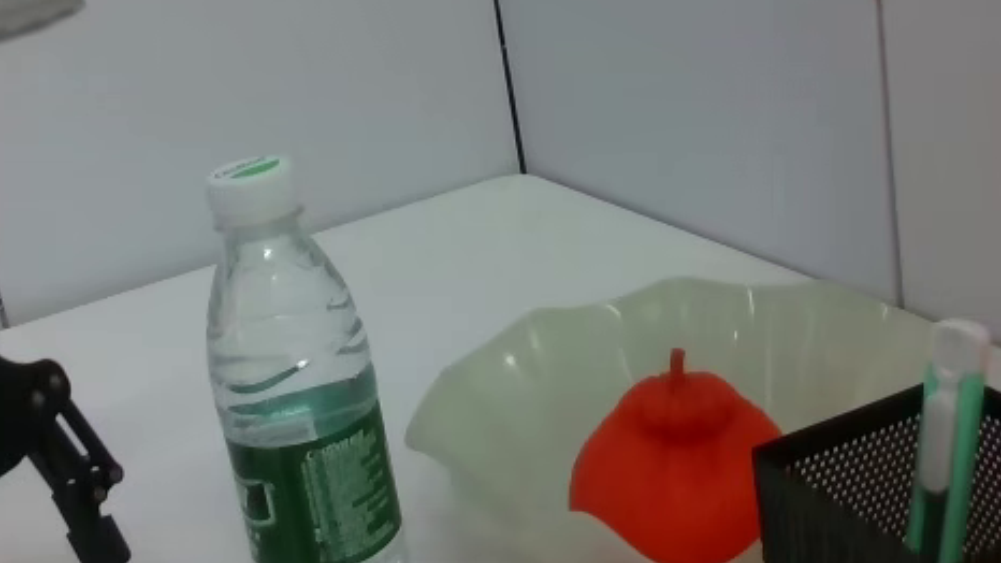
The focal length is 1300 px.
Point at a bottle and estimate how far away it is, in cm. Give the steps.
Location: (299, 402)
Endpoints: (218, 412), (374, 379)
Apparent size = sqrt((374 - 218)**2 + (412 - 379)**2) = 159 px
Physical size ~ 5.7 cm
Distance = focal length * physical size / apparent size = 1300 * 5.7 / 159 = 46.6 cm
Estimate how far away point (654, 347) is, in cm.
59.9
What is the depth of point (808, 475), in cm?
36.3
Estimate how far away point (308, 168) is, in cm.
95.1
